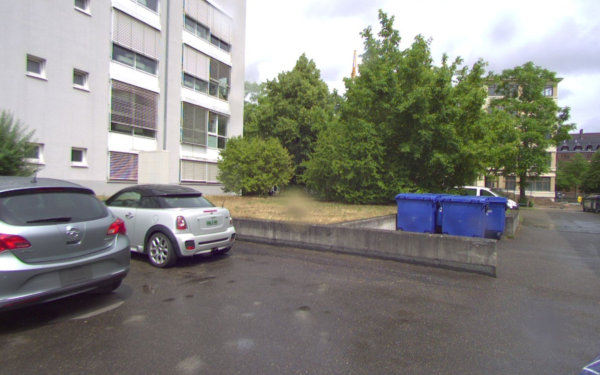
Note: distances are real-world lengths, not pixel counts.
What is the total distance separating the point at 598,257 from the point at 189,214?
956cm

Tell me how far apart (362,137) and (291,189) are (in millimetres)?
19350

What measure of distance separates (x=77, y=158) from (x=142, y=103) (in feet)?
17.4

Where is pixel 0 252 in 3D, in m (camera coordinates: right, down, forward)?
(-2.80, 0.59, 3.46)

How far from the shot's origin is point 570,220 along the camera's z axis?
67.7ft

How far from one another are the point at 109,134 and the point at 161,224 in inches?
474

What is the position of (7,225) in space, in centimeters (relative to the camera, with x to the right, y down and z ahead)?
(-279, 35, 352)

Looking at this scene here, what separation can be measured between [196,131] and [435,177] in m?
13.3

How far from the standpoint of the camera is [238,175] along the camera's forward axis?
1869 centimetres

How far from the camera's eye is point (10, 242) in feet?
11.6

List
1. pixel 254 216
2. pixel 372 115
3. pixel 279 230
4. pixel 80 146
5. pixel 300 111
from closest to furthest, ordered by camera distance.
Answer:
pixel 279 230, pixel 254 216, pixel 80 146, pixel 372 115, pixel 300 111

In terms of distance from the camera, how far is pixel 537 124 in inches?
1439

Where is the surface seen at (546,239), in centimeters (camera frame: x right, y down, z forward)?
(763, 156, 1148)

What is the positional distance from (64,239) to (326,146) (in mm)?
13296

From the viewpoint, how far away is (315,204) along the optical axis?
1545 cm

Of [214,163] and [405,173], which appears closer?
[405,173]

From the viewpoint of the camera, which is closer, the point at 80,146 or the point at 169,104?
the point at 80,146

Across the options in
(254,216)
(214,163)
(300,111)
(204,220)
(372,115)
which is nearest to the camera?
(204,220)

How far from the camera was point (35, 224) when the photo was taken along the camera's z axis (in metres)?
3.72

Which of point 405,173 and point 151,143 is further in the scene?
point 151,143

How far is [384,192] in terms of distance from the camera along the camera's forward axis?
52.9 feet

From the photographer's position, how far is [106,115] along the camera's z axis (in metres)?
16.2

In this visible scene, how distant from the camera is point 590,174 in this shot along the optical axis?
226 ft
